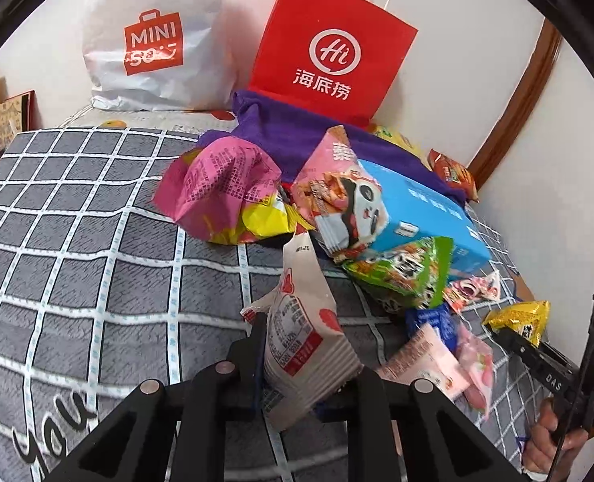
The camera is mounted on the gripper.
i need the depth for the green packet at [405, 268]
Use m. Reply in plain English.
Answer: 0.145 m from the camera.
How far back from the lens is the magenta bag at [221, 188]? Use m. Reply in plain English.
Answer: The camera is 0.124 m from the magenta bag at [221, 188].
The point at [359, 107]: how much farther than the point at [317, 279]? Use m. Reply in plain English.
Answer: Approximately 0.292 m.
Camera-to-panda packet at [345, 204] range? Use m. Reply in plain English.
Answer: Close to 0.126 m.
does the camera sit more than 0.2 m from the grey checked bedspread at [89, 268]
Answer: no
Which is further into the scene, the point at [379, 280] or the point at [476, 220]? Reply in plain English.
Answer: The point at [476, 220] is the farther one.
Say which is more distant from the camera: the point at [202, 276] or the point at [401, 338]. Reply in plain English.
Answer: The point at [401, 338] lies farther out.
